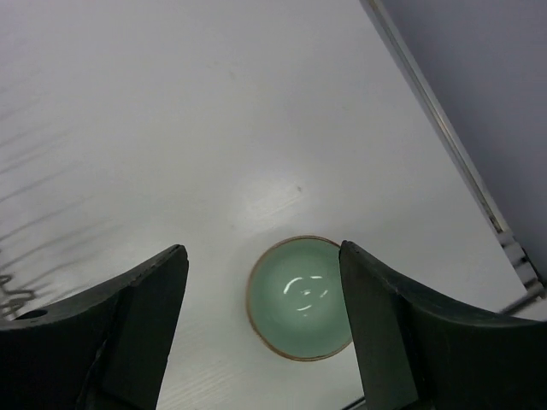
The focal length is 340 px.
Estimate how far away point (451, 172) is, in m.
0.42
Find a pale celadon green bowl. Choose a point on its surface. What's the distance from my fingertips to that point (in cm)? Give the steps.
Where the fingertips would meet: at (263, 251), depth ≈ 14.9 cm
Pale celadon green bowl: at (297, 313), depth ≈ 36.5 cm
Forward = object depth - fingertip depth = 36.5 - 14.9 = 21.6 cm
Right of the fingertips ≈ 2.9 cm
Down from the fingertips ≈ 9.6 cm
Distance = √(forward² + right² + down²) = √(21.6² + 2.9² + 9.6²) = 23.8 cm
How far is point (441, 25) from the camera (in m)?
0.41
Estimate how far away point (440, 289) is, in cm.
40.0
